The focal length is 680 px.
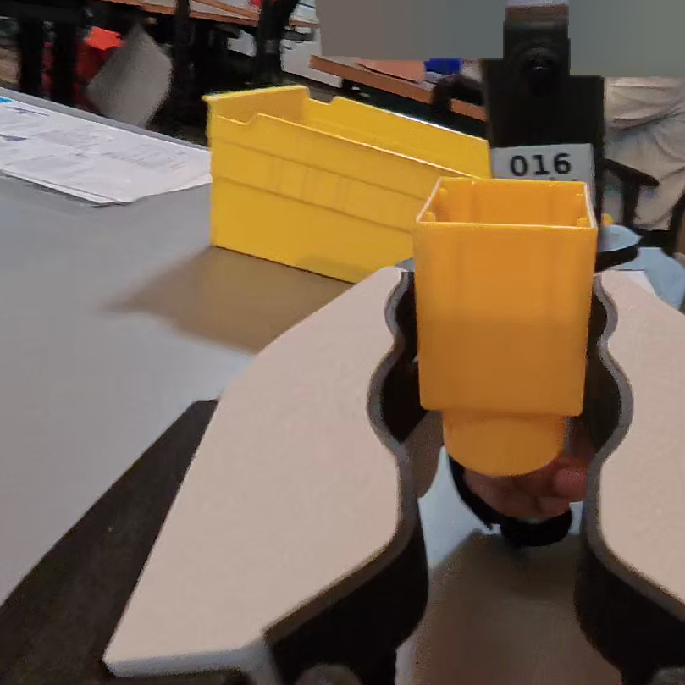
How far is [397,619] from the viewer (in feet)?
0.245

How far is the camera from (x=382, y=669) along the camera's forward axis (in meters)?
0.214

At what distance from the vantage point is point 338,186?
1.555 feet

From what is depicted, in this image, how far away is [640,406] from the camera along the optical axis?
84mm

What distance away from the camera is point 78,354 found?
361 mm

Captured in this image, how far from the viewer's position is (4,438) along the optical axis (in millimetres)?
298

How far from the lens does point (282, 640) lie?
2.69 inches
